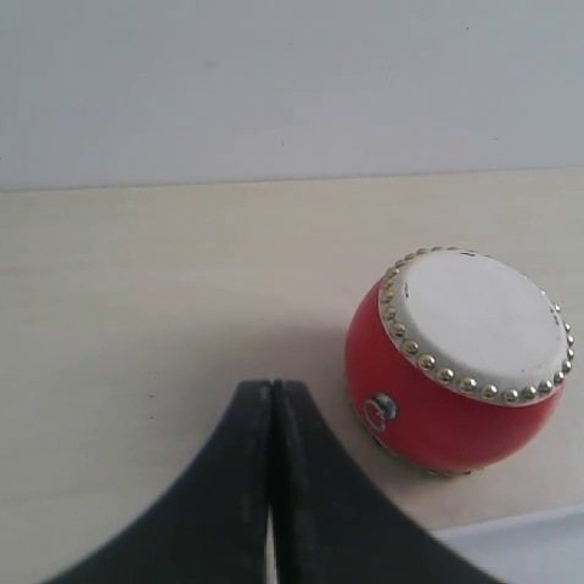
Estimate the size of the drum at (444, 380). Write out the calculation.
True size ≈ 15.3 cm
Endpoints: (405, 459), (503, 263)
Size in the image = √((503 - 405)² + (459 - 263)²) = 219 px
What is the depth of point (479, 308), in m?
0.390
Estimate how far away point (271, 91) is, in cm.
57.3
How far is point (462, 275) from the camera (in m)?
0.411
